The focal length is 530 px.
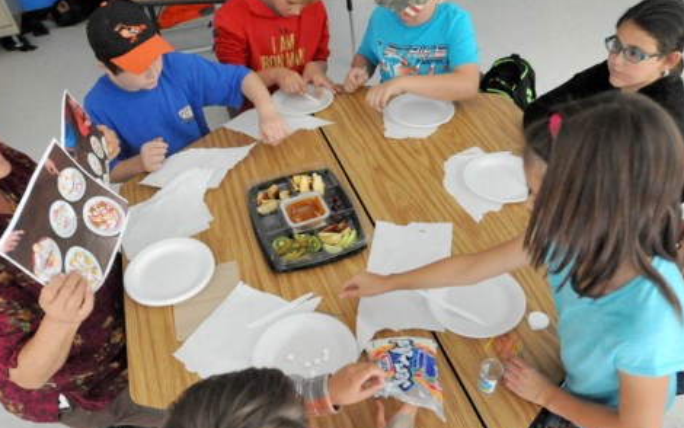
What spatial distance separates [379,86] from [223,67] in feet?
2.07

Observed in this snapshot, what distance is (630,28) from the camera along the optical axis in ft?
5.44

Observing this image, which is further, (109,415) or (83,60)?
(83,60)

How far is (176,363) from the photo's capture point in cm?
122

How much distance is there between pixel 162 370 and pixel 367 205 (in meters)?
0.73

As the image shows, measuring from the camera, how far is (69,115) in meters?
1.36

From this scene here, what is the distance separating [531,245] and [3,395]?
1.31 meters

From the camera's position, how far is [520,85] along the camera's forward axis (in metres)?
2.39

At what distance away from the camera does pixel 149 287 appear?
1.40m

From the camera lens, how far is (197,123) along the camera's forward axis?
2.18 metres

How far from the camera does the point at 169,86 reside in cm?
202

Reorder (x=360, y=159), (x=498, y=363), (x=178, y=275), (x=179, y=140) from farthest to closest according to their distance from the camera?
(x=179, y=140), (x=360, y=159), (x=178, y=275), (x=498, y=363)

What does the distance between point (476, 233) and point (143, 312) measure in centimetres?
92

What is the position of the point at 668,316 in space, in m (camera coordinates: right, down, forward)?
(0.59, 0.19, 0.94)

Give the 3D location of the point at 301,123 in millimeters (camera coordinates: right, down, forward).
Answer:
(-149, -338, 1981)

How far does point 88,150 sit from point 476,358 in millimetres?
1124

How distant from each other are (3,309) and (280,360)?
64 cm

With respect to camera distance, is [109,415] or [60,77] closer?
[109,415]

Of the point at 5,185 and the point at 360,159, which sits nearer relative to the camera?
the point at 5,185

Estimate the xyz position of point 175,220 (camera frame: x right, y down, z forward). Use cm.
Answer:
(-51, 2, 160)

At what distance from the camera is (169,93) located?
6.63 ft

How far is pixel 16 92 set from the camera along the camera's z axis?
4028 millimetres

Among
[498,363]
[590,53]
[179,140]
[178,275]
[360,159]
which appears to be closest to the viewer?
[498,363]
